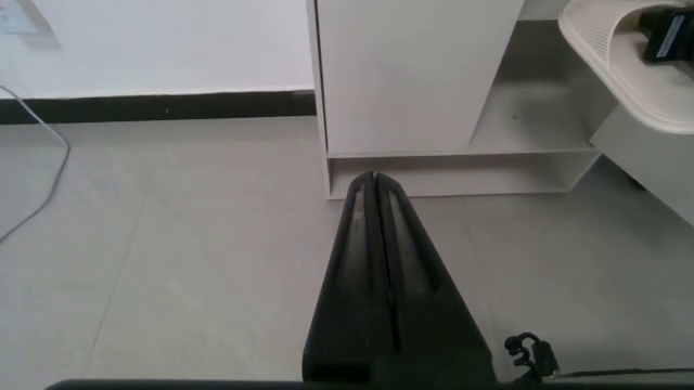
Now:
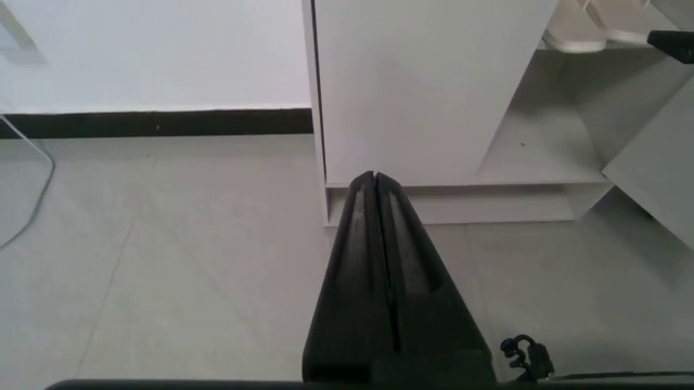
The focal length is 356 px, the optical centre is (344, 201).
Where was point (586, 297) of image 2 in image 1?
[575, 260]
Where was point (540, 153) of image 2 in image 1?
[530, 124]
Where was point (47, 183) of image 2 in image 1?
[63, 164]
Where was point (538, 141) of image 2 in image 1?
[528, 114]
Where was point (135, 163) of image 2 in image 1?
[145, 144]
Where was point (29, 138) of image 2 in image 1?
[46, 121]
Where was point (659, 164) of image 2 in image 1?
[639, 128]
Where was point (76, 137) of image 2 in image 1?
[89, 121]
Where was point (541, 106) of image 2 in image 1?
[531, 82]
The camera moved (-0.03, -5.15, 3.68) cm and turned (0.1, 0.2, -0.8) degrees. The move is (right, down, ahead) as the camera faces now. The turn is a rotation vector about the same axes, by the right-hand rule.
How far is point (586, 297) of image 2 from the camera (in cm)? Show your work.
Match in image 1: (575, 260)
Lens distortion: small
With the camera's turn undone = (575, 260) rotated by (-0.1, -0.2, 0.8) degrees = (572, 264)
Shift in y = 264 - 297 = -33 px
Pixels from centre = 264 - 201 = 63 px
Depth = (focal length * move down - pixels from centre * move ahead) / shift = (356 * (-5.15) - 63 * 3.68) / (-33) = (-1833.4 - 231.84) / (-33) = -2065.24 / (-33) = 62.6 cm
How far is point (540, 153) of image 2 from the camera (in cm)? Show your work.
Match in image 1: (530, 124)
Lens distortion: small
With the camera's turn undone = (530, 124) rotated by (-0.1, -0.2, 0.8) degrees = (529, 127)
Shift in y = 127 - 153 = -26 px
Pixels from centre = 127 - 201 = -74 px
Depth = (focal length * move down - pixels from centre * move ahead) / shift = (356 * (-5.15) - (-74) * 3.68) / (-26) = (-1833.4 - (-272.32)) / (-26) = -1561.08 / (-26) = 60.0 cm
